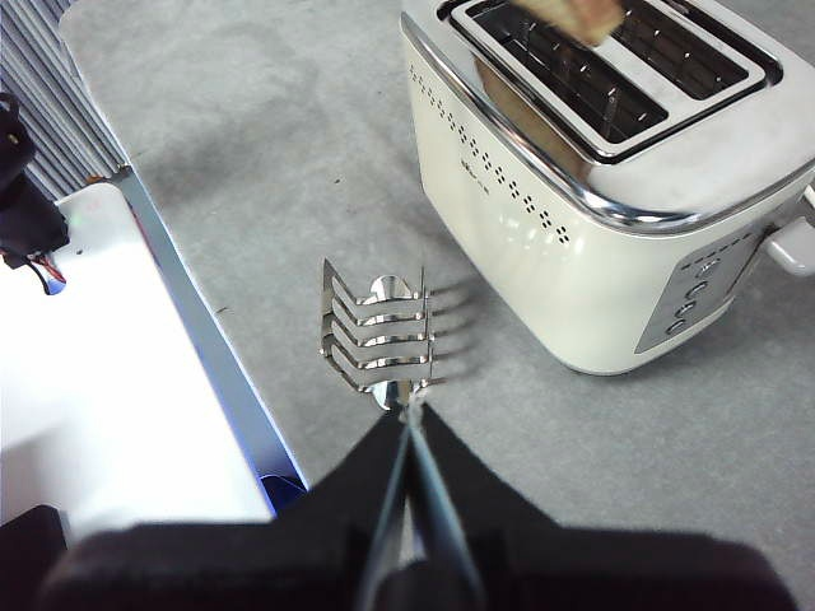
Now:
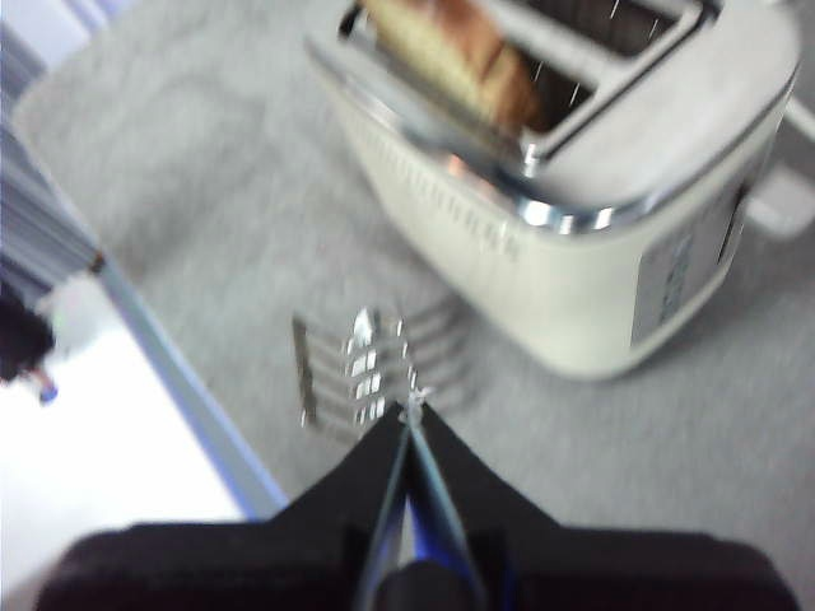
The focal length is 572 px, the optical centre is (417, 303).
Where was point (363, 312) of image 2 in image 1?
[380, 277]
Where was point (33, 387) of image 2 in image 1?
[40, 280]
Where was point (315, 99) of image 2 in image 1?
[369, 73]
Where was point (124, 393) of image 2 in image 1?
[133, 304]
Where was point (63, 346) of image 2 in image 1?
[77, 245]
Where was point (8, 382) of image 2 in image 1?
[14, 267]
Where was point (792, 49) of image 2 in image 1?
out of view
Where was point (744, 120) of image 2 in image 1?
[787, 166]
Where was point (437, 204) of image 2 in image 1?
[494, 185]
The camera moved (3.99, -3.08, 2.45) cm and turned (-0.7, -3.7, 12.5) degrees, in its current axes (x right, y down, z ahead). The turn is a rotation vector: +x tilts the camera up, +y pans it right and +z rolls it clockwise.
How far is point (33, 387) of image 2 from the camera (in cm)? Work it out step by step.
Match in image 1: (40, 280)
Lens distortion: small
With the camera's turn undone = (40, 280) rotated by (0.7, 3.7, -12.5) degrees = (94, 349)
Shift in x = 94 − 33 = 61 px
Pixels from centre = 94 − 417 = -323 px
Depth = (focal length × move right − pixels from centre × move ahead) ÷ shift = (572 × 3.99 − (-323) × 2.45) ÷ 61 = (2282.28 − (-791.35)) ÷ 61 = 3073.63 ÷ 61 = 50.4 cm
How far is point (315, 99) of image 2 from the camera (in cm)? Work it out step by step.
Match in image 1: (369, 73)
Lens distortion: small
With the camera's turn undone = (369, 73) rotated by (0.7, 3.7, -12.5) degrees = (356, 78)
Shift in x = 356 − 315 = 41 px
Pixels from centre = 356 − 417 = -61 px
Depth = (focal length × move right − pixels from centre × move ahead) ÷ shift = (572 × 3.99 − (-61) × 2.45) ÷ 41 = (2282.28 − (-149.45)) ÷ 41 = 2431.73 ÷ 41 = 59.3 cm
